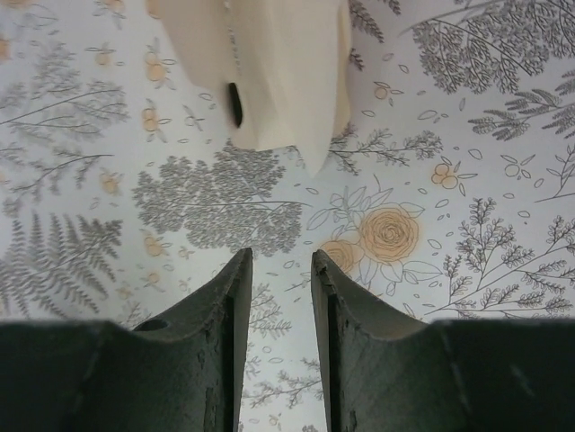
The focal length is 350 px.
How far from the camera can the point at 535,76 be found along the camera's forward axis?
8.04 inches

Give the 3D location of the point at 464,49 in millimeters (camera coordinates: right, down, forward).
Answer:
(106, -100, 208)

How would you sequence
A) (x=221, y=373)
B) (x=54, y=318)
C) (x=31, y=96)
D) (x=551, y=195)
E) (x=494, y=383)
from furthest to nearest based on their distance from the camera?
(x=54, y=318) → (x=31, y=96) → (x=551, y=195) → (x=221, y=373) → (x=494, y=383)

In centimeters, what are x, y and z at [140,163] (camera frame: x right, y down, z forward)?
(-11.0, -4.1, 26.5)

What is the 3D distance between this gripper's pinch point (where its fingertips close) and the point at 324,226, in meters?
0.103

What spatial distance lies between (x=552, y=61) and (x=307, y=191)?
0.162 metres

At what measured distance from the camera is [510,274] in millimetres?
230

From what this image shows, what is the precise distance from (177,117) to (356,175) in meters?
0.133

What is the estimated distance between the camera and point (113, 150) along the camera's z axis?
26.7 cm

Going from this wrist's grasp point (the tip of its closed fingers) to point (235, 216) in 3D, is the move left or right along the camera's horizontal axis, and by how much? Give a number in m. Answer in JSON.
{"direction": "left", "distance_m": 0.035}

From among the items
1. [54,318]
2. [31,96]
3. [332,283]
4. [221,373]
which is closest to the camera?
[221,373]

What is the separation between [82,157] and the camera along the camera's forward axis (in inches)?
10.75

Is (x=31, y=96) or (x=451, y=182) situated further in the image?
(x=31, y=96)

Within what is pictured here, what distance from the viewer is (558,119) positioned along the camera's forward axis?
20.7 centimetres

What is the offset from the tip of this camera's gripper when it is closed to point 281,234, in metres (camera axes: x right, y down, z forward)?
(-0.001, -0.005, 0.105)

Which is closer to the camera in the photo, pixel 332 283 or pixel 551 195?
pixel 332 283

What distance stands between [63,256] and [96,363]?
1.029 ft

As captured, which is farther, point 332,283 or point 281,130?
point 281,130

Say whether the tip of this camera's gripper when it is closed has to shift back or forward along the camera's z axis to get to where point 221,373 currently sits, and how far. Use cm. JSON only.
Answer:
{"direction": "back", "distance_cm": 7.1}

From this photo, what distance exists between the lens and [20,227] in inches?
11.76

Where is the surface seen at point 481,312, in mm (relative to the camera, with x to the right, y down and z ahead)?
(134, 65, 239)

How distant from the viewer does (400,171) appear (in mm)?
230

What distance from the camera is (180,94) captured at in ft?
0.812

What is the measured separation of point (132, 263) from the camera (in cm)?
28.4

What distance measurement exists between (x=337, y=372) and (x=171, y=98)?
0.224m

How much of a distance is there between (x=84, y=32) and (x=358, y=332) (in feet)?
0.945

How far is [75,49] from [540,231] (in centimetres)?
34.4
